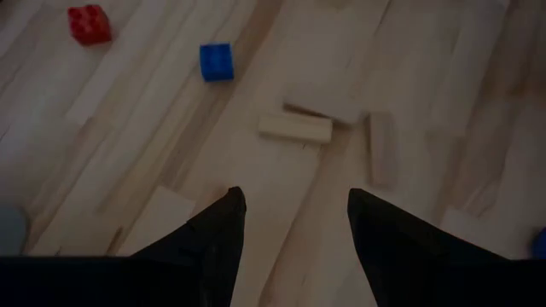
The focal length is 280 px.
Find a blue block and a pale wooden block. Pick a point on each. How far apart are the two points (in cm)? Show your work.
Blue block: at (215, 52), depth ≈ 28.0 cm
Pale wooden block: at (293, 126), depth ≈ 27.5 cm
Gap across the image ≈ 10.9 cm
Depth gap = 28.0 - 27.5 = 0.5 cm
Total distance = √(gap across the image² + depth gap²) = √(10.9² + 0.5²) = 10.9 cm
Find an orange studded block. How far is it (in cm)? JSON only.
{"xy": [88, 18], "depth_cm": 28.0}
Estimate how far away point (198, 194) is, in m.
0.268
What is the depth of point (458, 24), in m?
0.333
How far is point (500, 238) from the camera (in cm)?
27.8
